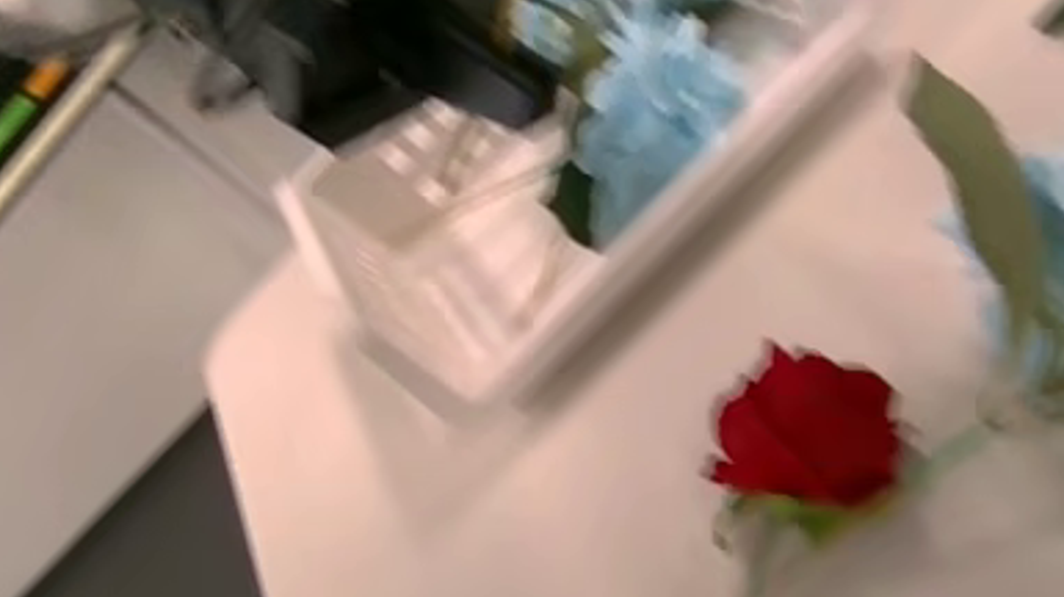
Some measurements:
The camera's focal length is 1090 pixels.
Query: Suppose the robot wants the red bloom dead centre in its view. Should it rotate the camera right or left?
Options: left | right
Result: right
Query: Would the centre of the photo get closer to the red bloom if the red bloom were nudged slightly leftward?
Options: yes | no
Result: yes
